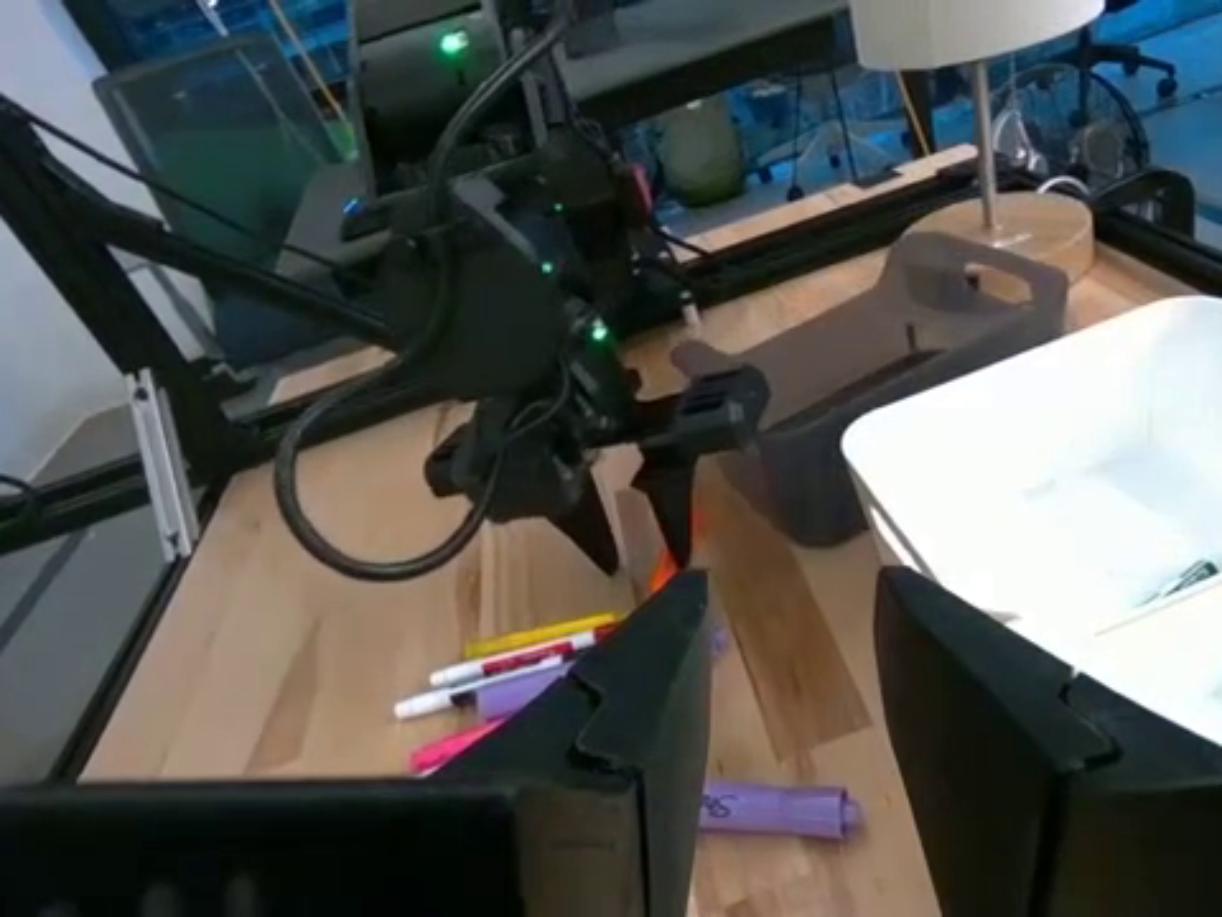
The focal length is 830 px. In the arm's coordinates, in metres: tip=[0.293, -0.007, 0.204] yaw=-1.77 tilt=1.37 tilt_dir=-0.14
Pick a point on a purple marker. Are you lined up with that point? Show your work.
Purple marker: pixel (744, 806)
Where the gripper would land if lowered vertically: below the picture
Gap right in the picture ≈ -0.063 m
Gap up in the picture ≈ 0.113 m
Picture right, in the arm's axes = (cos(yaw), sin(yaw)) = (cos(-1.77), sin(-1.77)) = (-0.198, -0.980)
Picture up, in the arm's axes = (-sin(yaw), cos(yaw)) = (0.980, -0.198)
Move = gap right * picture right + gap up * picture up = -0.063 * (-0.198, -0.980) + 0.113 * (0.980, -0.198) = (0.123, 0.039) m
New position = tip + move = (0.293, -0.007) + (0.123, 0.039) = (0.416, 0.032) m
Distance to move = sqrt(0.123^2 + 0.039^2) = 0.129 m
Lined up (within 0.02 m)? 0.129 >= 0.02, so no
